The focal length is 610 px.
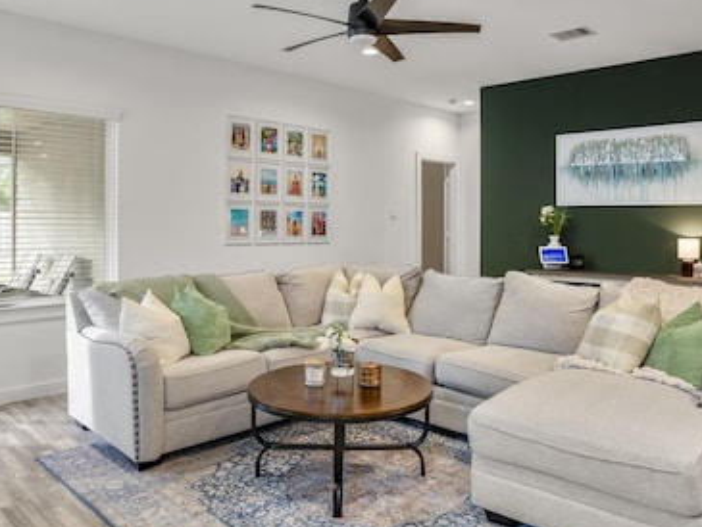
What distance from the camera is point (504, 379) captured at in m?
3.19

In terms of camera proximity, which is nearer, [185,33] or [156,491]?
[156,491]

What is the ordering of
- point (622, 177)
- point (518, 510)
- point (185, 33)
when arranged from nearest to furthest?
point (518, 510)
point (185, 33)
point (622, 177)

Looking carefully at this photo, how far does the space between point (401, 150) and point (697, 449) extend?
5.62 meters

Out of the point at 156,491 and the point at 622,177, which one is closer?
the point at 156,491

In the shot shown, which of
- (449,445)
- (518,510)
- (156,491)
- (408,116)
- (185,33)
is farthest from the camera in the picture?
(408,116)

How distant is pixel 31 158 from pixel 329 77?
2929mm

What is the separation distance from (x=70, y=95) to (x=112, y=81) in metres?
0.35

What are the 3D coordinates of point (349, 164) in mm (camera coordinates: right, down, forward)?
(-13, -1106, 6634)

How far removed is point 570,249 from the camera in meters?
5.89

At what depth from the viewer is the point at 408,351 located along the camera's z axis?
3709mm

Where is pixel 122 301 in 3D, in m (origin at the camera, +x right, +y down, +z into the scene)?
(-1.29, 0.20, 3.49)

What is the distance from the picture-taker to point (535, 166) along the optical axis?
6.10 metres

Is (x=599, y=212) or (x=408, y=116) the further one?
(x=408, y=116)

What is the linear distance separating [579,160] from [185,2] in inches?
151

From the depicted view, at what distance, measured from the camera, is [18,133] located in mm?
4358

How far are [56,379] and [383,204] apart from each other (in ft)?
12.7

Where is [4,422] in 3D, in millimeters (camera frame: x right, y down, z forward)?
(-2142, 972, 3901)

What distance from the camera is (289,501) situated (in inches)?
109

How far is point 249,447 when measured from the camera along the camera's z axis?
3.41m

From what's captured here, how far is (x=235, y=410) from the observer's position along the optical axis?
11.4 ft

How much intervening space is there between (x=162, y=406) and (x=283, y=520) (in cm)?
93

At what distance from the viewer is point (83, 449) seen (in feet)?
11.2
